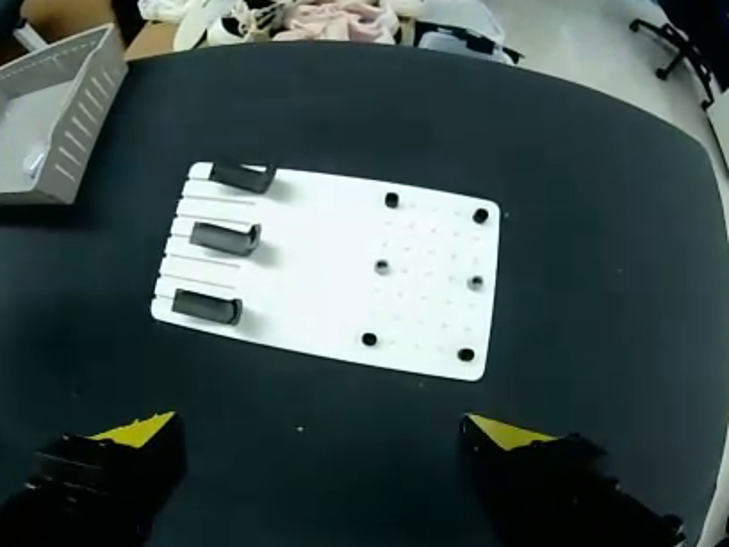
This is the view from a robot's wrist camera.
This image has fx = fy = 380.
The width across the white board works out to 16 cm.
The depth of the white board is 31 cm.
